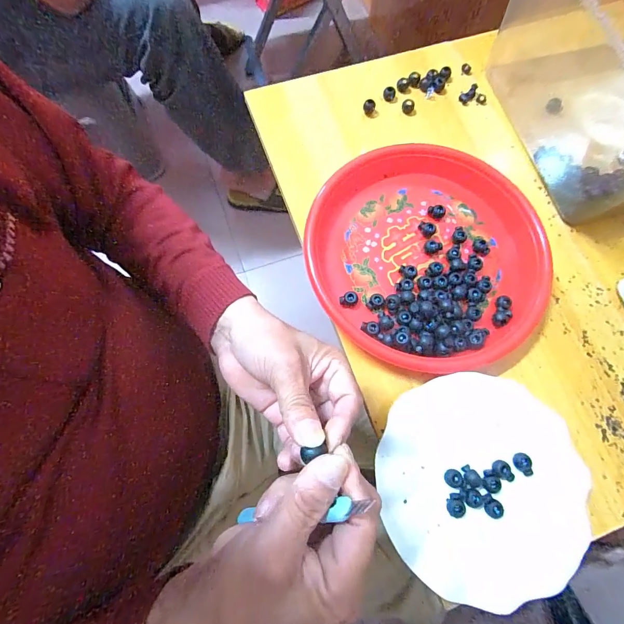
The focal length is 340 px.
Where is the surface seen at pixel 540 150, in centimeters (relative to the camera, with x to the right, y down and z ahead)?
(28.1, -19.9, 41.5)

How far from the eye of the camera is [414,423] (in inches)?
12.51

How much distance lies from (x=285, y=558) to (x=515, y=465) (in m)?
0.251

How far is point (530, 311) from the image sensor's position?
0.342 meters

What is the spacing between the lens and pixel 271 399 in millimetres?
269

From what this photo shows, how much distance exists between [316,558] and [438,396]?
0.189 meters

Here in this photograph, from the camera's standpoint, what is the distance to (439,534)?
295 mm

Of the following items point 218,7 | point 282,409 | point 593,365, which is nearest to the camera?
point 282,409

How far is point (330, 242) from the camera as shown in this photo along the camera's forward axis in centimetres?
37.1

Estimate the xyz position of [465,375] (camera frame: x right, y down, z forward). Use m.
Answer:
(0.146, 0.060, 0.320)

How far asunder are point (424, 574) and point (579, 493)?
0.154 m

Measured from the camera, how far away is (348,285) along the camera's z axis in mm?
364

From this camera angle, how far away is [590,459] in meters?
0.322

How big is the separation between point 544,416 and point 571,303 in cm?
14.0

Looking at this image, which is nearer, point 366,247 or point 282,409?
point 282,409

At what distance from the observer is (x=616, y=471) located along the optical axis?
321mm

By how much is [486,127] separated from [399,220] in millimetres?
191

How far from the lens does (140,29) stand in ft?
1.664

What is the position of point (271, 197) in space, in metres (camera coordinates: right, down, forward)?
(-0.109, -0.311, 0.914)

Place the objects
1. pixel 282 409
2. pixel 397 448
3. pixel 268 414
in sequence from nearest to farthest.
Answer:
pixel 282 409 < pixel 268 414 < pixel 397 448

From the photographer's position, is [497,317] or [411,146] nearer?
[497,317]

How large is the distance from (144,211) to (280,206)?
0.656 m

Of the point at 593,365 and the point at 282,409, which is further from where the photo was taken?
the point at 593,365
